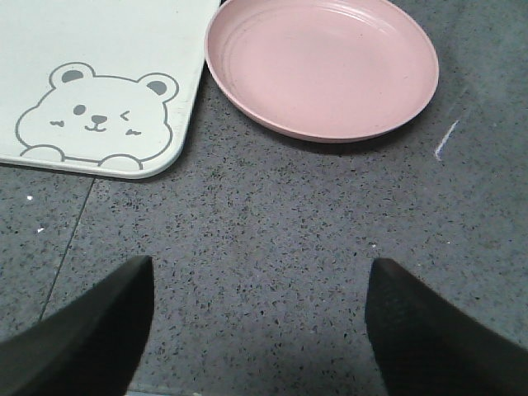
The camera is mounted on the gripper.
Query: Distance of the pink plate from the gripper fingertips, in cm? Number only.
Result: 28.5
